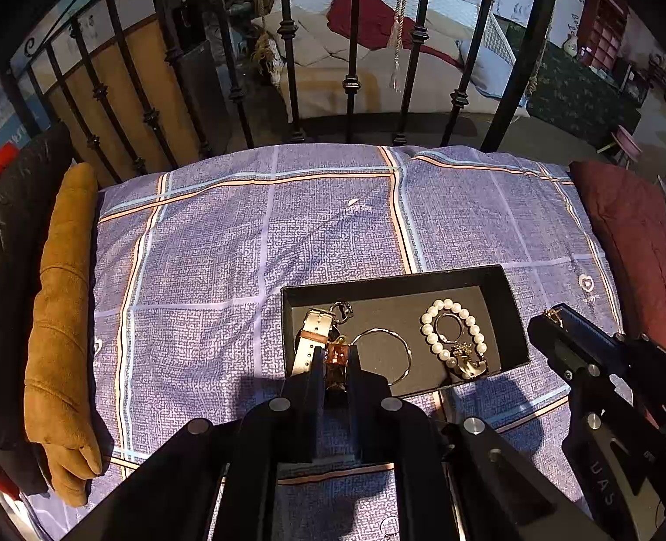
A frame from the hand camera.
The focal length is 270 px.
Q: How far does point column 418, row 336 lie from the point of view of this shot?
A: Roughly 0.225 m.
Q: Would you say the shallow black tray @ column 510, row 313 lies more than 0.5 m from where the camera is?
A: No.
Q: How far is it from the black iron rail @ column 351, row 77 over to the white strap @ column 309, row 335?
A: That's roughly 0.481 m.
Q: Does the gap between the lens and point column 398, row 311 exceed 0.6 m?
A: No.
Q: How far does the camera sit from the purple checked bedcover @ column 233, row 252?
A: Roughly 0.257 m.
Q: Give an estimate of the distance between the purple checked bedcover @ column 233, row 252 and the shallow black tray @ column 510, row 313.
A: Around 0.272 m.
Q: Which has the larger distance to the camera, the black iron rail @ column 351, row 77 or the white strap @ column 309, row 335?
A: The black iron rail sits farther back.
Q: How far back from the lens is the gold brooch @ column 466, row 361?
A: The gold brooch @ column 466, row 361 sits about 0.207 m away.
